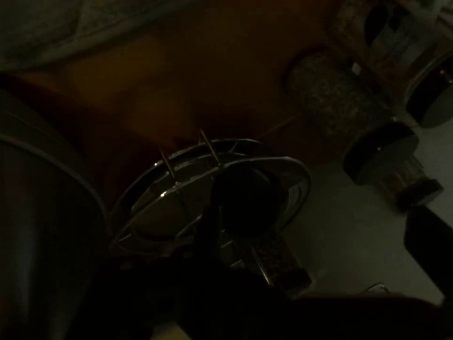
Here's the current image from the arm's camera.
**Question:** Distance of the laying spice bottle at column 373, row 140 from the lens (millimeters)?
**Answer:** 193 mm

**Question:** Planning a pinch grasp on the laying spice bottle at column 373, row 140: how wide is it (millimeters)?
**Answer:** 36 mm

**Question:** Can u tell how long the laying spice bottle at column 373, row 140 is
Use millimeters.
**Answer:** 97 mm

